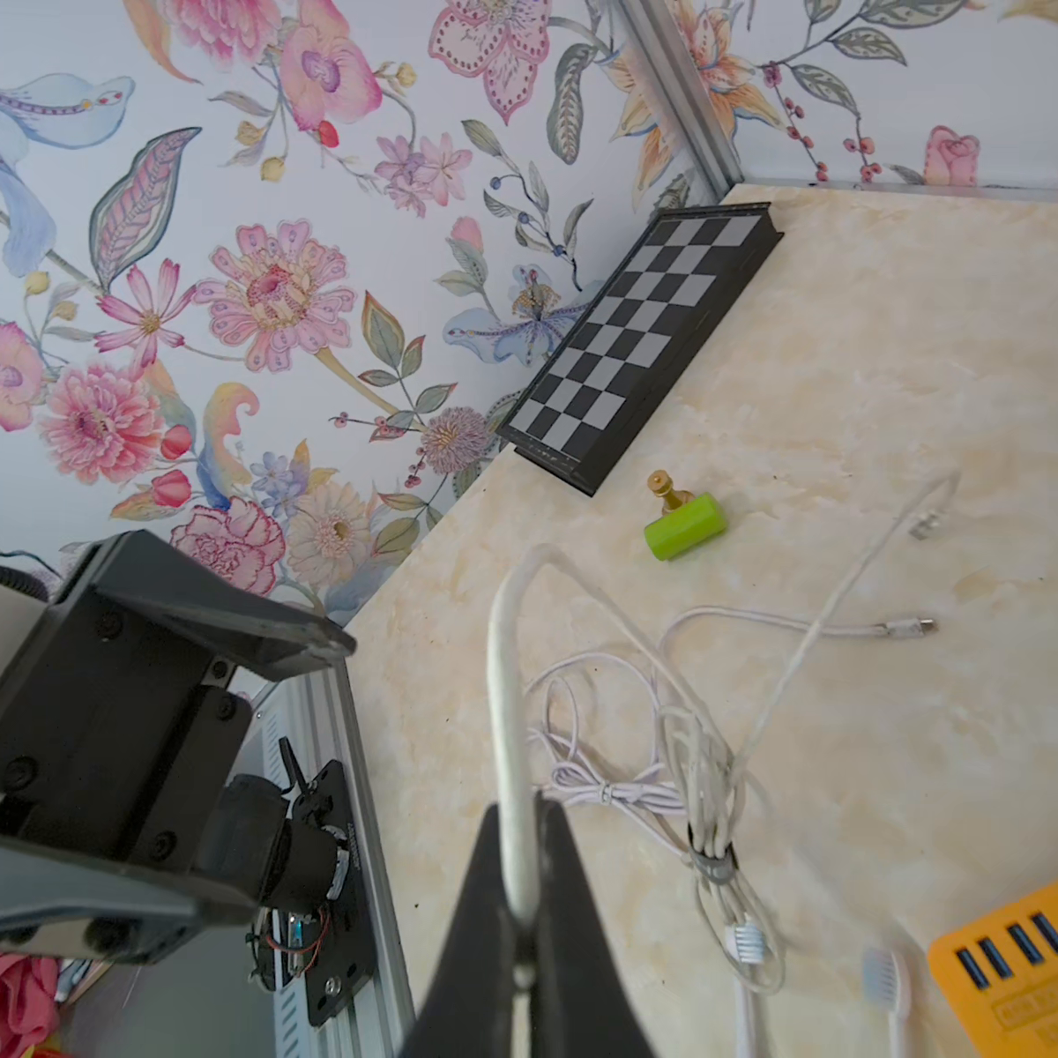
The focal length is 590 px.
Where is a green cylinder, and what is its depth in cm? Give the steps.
Location: (695, 523)
Edges: (648, 544), (721, 508)
Size in pixels = √((721 - 648)² + (544 - 508)²) = 81 px
Actual size ≈ 6.0 cm
Depth = focal length × actual size / size in pixels = 590 × 6.0 / 81 = 43.7 cm
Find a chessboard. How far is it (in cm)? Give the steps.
Location: (583, 409)
Edges: (541, 466), (732, 205)
Size in pixels = √((732 - 541)² + (466 - 205)²) = 323 px
Actual size ≈ 32.0 cm
Depth = focal length × actual size / size in pixels = 590 × 32.0 / 323 = 58.5 cm
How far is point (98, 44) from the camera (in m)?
0.484
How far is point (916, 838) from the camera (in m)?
0.293
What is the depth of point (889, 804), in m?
0.307
